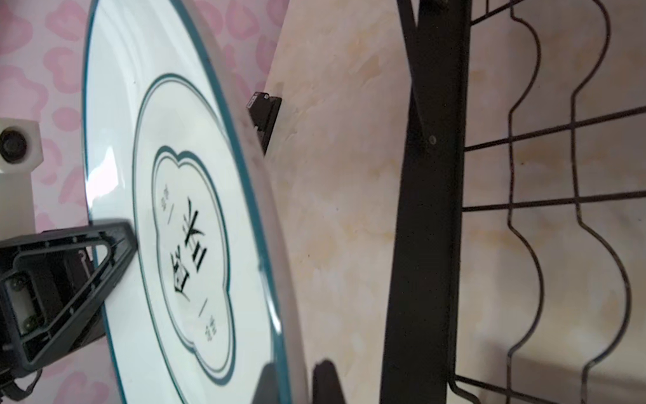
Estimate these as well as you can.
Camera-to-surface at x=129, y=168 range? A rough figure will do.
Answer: 19 cm
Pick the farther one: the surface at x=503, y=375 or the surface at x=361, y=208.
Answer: The surface at x=361, y=208
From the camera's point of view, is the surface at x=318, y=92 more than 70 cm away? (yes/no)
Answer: No
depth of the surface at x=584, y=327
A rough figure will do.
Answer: 23 cm
